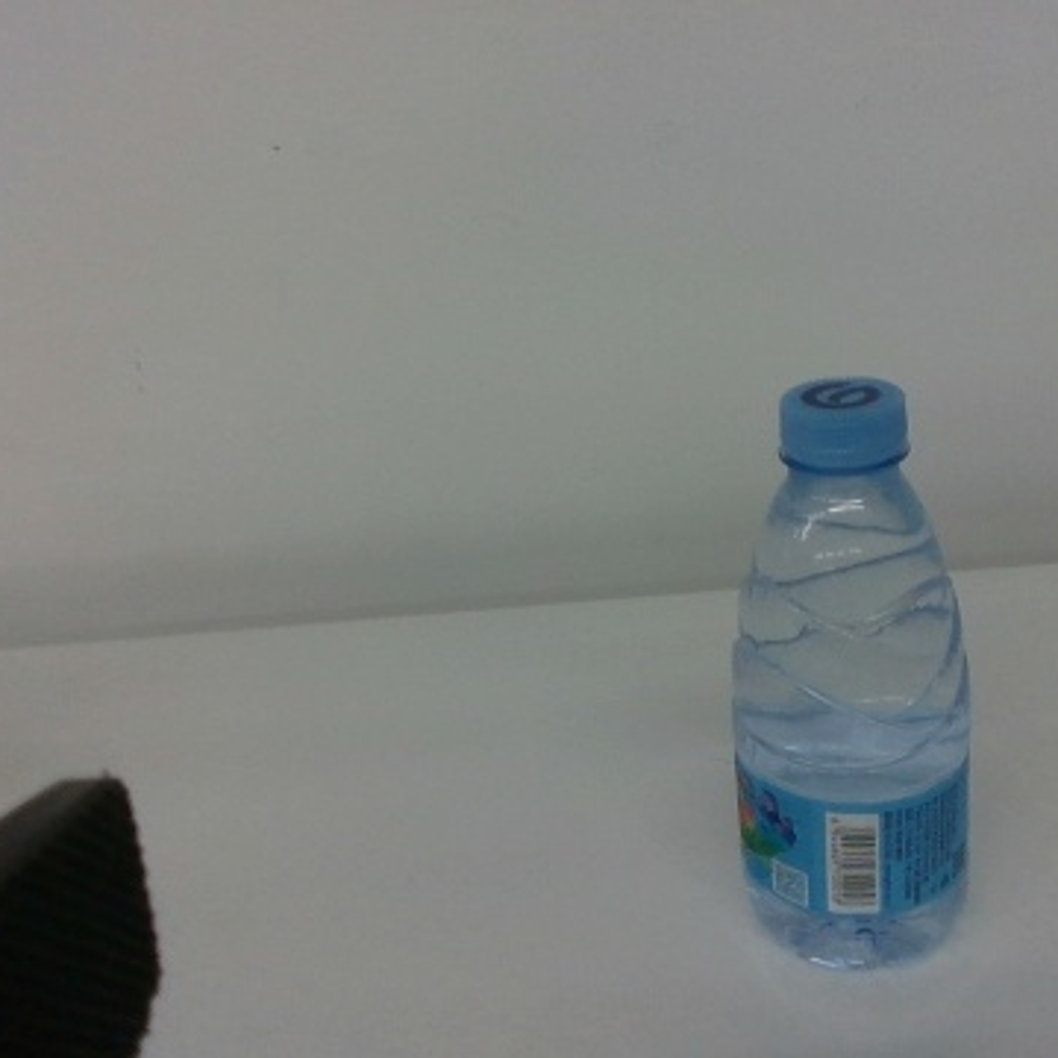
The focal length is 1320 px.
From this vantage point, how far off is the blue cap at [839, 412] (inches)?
approximately 12.3 inches
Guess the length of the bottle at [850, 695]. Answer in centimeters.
approximately 16.1 centimeters
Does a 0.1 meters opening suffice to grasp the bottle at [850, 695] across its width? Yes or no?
yes
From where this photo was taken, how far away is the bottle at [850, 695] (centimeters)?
approximately 33.1 centimeters
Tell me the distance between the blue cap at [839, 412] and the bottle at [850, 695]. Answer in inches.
approximately 2.8 inches
